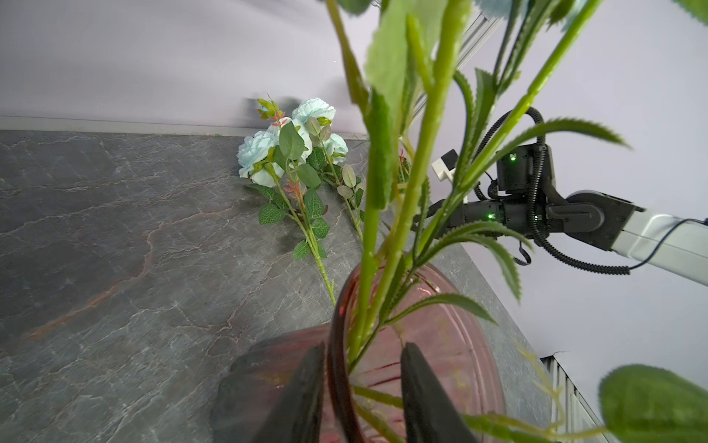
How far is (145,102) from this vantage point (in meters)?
0.33

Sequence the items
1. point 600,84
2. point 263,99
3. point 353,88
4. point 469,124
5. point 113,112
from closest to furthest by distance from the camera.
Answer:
point 353,88, point 469,124, point 113,112, point 263,99, point 600,84

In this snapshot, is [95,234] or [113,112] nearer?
[95,234]

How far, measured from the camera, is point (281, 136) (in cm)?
34.0

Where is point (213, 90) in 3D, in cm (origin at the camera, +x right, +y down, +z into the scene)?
(-21.9, -18.7, 38.3)

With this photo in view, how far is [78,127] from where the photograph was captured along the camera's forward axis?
27.6 centimetres

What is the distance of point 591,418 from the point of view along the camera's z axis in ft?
1.95

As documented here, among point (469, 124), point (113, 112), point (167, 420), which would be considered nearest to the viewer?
point (469, 124)

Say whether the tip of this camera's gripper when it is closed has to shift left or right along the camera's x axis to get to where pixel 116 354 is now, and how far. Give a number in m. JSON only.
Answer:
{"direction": "left", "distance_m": 0.195}

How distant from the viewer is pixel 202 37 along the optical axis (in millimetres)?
323

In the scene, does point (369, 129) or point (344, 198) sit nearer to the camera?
point (369, 129)

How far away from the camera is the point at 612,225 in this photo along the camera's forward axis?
0.927ft

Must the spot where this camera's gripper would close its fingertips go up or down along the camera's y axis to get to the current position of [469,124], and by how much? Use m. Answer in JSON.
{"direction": "up", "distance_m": 0.081}

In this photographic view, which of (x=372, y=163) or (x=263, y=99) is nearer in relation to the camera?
(x=372, y=163)

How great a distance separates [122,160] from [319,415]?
0.34m

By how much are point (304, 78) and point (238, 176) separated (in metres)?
0.25

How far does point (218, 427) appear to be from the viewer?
21.3cm

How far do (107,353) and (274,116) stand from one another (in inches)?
13.17

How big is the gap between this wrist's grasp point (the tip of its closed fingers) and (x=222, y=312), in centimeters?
22.1

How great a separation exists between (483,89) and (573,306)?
71.9 centimetres

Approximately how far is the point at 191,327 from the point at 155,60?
0.31 m

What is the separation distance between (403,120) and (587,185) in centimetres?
66.7

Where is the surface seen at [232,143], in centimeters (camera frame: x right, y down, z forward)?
(-19.1, -11.0, 38.4)

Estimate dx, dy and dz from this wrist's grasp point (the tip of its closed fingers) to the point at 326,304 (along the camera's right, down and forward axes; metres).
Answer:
(-0.039, 0.058, 0.244)

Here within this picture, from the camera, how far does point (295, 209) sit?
0.38 m

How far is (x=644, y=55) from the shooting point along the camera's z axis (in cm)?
43.8

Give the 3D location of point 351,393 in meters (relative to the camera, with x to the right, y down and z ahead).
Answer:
(-0.001, 0.056, 0.085)
